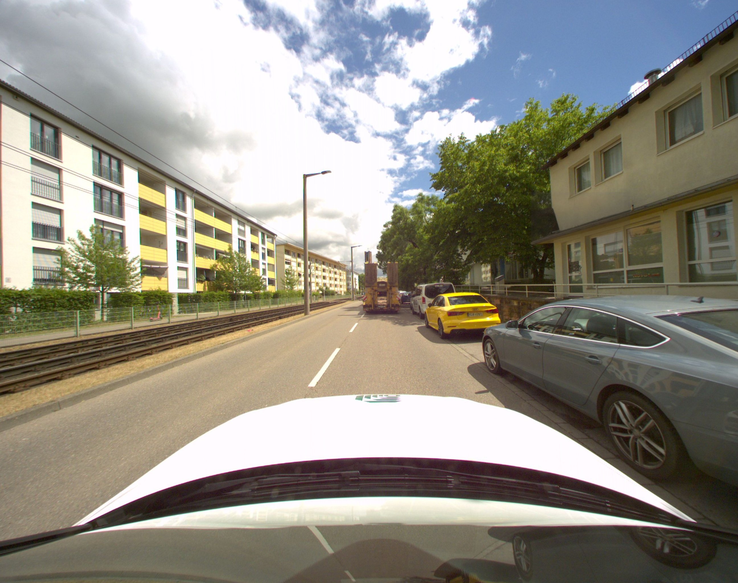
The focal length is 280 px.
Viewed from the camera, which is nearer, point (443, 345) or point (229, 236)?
point (443, 345)

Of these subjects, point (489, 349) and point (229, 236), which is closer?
point (489, 349)

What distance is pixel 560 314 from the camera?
3.44 meters

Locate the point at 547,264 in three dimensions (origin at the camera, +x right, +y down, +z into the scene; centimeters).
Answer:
(1090, -157, 1740)

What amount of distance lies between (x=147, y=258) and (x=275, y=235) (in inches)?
1231

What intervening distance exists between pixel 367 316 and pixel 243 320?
7554 mm

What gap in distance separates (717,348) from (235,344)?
361 inches

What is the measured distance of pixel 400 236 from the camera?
23712 mm

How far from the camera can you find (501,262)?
25.1m

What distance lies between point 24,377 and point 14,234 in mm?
17225

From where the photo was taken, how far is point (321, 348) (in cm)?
752

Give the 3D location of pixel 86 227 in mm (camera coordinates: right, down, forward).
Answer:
(-20791, -4414, 19936)

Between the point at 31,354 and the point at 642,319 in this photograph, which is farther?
the point at 31,354

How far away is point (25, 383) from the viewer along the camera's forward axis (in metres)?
5.28

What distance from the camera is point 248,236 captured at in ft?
146

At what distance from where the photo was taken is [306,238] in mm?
18886

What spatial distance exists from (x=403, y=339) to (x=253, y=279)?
31068mm

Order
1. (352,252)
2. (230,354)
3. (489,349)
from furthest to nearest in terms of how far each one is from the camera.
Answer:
(352,252) → (230,354) → (489,349)

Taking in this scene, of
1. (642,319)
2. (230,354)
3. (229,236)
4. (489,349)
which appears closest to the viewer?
(642,319)

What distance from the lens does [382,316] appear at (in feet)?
56.6

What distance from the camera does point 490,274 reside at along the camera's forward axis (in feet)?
91.0

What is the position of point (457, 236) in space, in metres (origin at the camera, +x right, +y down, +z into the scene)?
(6.00, -3.76, 19.90)

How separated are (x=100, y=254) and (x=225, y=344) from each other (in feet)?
55.8
